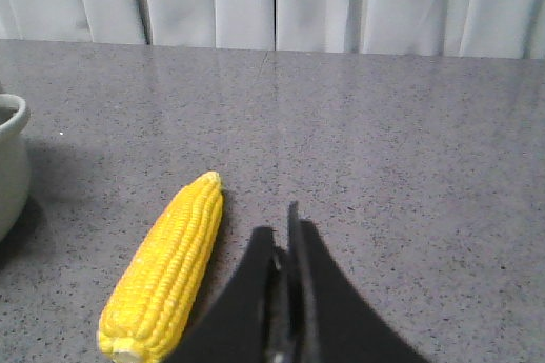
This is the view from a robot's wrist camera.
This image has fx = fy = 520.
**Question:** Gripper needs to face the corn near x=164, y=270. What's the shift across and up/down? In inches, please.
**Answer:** To aim the arm at the corn near x=164, y=270, jog it 3.0 inches left and 5.4 inches down.

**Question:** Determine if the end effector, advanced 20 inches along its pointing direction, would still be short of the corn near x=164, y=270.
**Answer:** no

